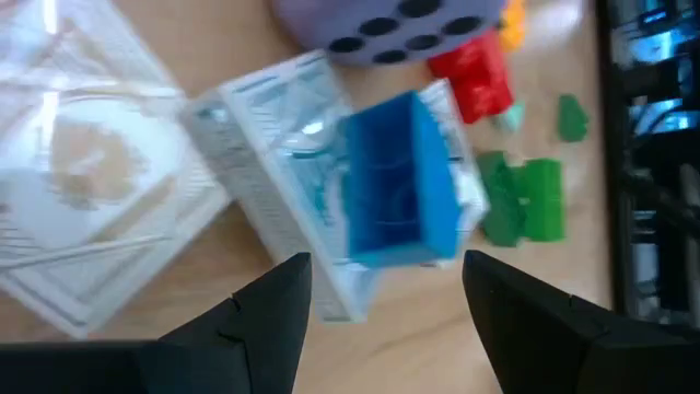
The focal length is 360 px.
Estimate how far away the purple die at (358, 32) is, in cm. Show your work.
Real span: about 8.2 cm
Opposite edges: (291, 32), (481, 32)
Span in the image = 481 - 291 = 190 px
Depth = focal length * real span / span in the image = 360 * 8.2 / 190 = 15.5 cm
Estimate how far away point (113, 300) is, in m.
0.101
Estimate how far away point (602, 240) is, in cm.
48.7
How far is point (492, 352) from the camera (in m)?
0.088
